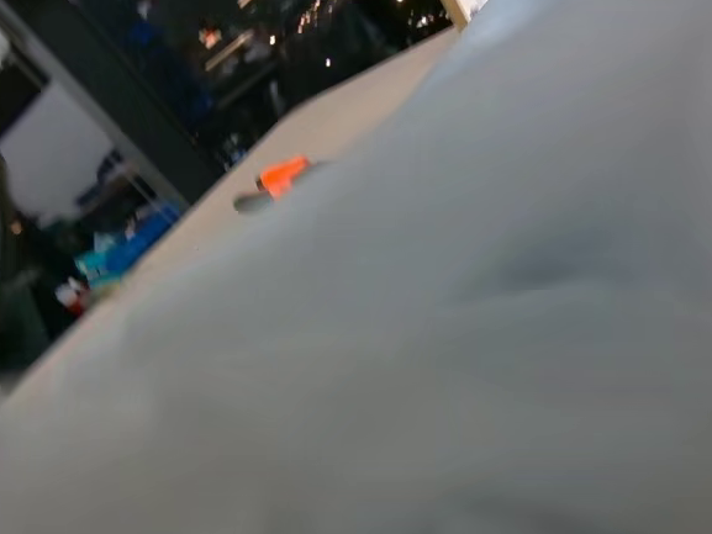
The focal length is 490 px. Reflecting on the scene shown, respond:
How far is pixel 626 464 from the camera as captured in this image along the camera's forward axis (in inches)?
4.12

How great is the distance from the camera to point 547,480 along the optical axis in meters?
0.112

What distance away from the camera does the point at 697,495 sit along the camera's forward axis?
92 millimetres

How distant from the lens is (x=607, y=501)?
10.2cm

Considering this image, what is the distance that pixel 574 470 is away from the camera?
0.110m

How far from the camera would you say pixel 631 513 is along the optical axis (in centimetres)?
9.7

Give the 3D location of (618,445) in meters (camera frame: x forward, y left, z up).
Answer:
(0.108, -0.059, -0.040)

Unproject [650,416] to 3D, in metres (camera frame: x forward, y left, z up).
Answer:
(0.109, -0.066, -0.034)

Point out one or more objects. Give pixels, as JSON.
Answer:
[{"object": "table", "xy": [331, 121]}, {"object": "orange-handled pliers", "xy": [285, 174]}]

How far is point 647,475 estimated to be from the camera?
101mm

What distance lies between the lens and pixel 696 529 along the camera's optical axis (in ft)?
0.291
